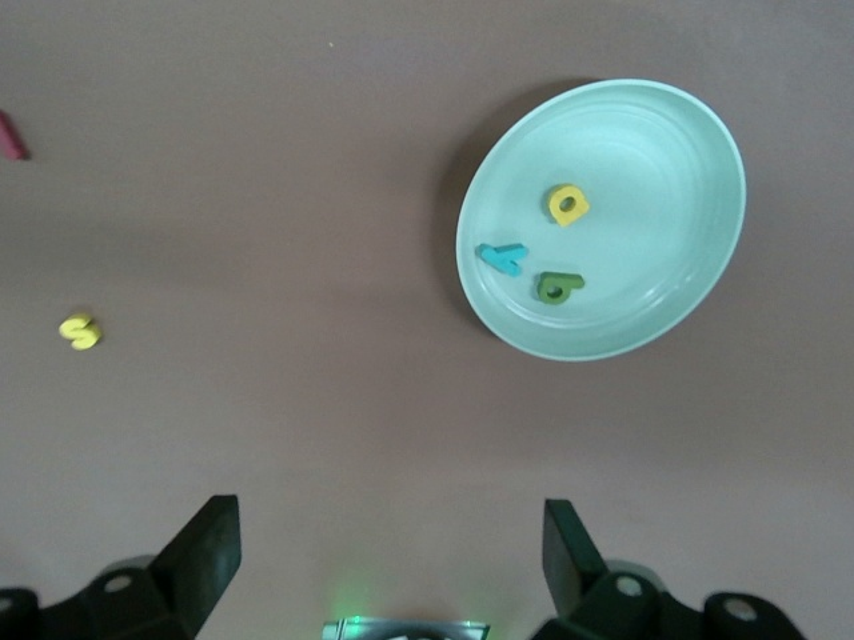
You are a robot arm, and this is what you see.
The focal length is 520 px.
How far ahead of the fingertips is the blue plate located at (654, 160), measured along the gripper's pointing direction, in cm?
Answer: The approach depth from the fingertips to the blue plate located at (654, 160) is about 19.8 cm.
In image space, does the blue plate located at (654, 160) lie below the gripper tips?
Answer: No.
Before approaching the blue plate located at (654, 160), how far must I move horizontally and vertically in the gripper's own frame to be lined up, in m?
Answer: To center the blue plate located at (654, 160) on the tool axis, the gripper moves 0.163 m right and 0.146 m up.
